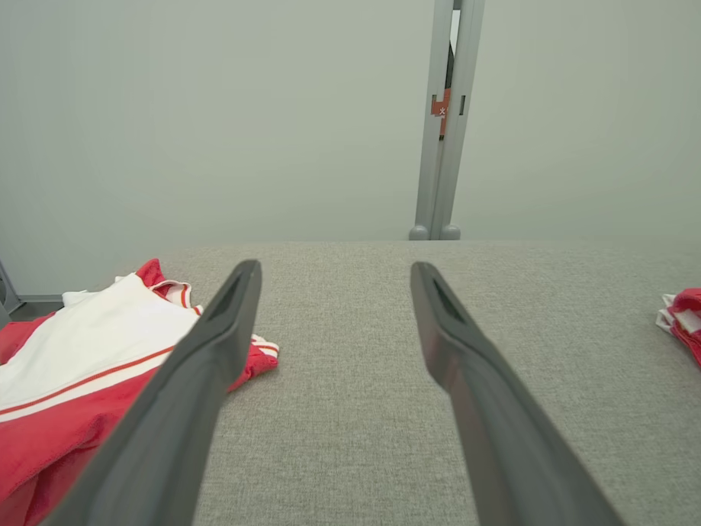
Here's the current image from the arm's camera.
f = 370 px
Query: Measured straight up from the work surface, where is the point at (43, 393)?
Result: approximately 3.3 cm
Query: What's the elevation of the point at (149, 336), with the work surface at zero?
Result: approximately 3.0 cm
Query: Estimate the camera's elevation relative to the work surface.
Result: approximately 20.4 cm
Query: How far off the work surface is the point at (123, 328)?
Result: approximately 3.3 cm
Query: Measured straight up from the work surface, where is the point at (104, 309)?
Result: approximately 4.1 cm
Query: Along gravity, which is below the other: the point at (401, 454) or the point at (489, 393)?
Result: the point at (401, 454)
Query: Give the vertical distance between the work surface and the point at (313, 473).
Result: approximately 0.0 cm
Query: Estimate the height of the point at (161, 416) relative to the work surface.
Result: approximately 15.0 cm
